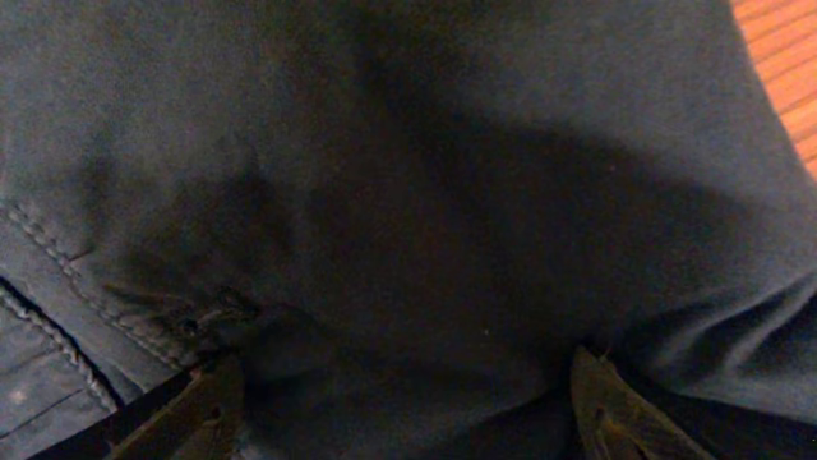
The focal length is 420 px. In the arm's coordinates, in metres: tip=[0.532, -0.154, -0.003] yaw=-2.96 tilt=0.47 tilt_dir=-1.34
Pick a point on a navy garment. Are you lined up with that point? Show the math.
Navy garment: pixel (487, 184)
Where the gripper would land: (404, 378)
Gap right in the image ~ 0.019 m
Gap up in the image ~ 0.045 m
Image right, in the arm's axes = (cos(yaw), sin(yaw)) = (cos(-2.96), sin(-2.96)) = (-0.984, -0.181)
Image up, in the arm's axes = (-sin(yaw), cos(yaw)) = (0.181, -0.984)
Move = gap right * image right + gap up * image up = 0.019 * (-0.984, -0.181) + 0.045 * (0.181, -0.984) = (-0.011, -0.048) m
Target = tip + move = (0.532, -0.154) + (-0.011, -0.048) = (0.521, -0.202) m
Distance to move = sqrt((-0.011)**2 + (-0.048)**2) = 0.049 m
Lined up (within 0.02 m)? 0.049 >= 0.02, so no
